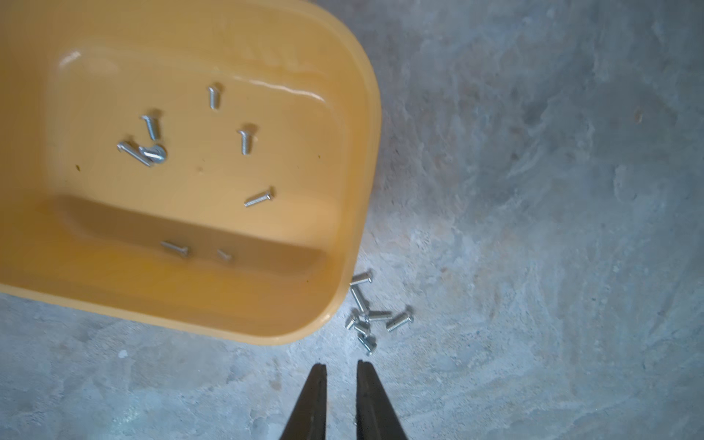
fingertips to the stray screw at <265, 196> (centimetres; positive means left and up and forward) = 6.1, 2.6, 12.0
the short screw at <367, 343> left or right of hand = right
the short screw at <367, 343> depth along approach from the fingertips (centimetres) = 8.7
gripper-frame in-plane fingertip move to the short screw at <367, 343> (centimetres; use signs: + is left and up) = -2.1, -8.4
